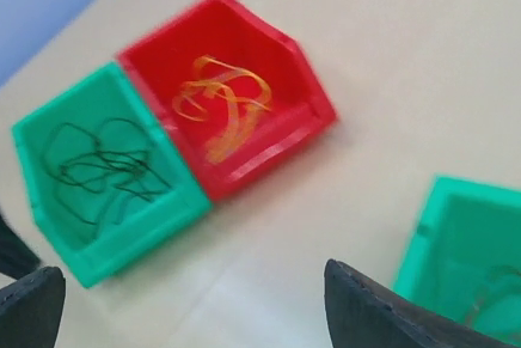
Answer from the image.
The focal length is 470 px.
What lateral offset separates the red bin near <290, 79> from the gripper's fingertips? Use mm. Use signs: + is left.
-72
How far does the hand have to reach forward to get level with the red bin near <290, 79>? Use mm.
246
